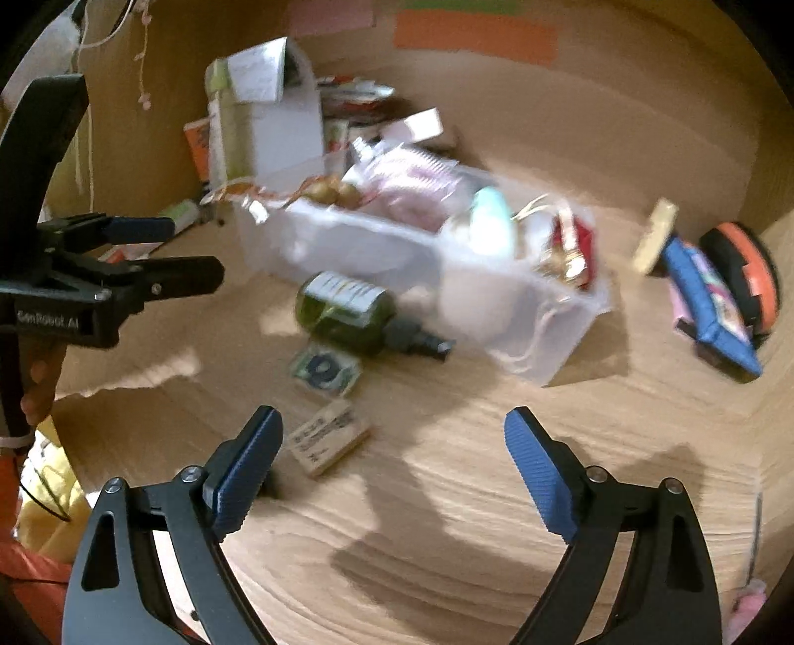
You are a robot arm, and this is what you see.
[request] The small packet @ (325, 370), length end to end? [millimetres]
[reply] 38 mm
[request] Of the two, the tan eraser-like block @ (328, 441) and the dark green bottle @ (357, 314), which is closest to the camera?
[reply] the tan eraser-like block
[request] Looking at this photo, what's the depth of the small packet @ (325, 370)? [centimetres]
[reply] 16.7 cm
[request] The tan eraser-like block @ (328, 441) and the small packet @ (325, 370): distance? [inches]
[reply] 1.7 in
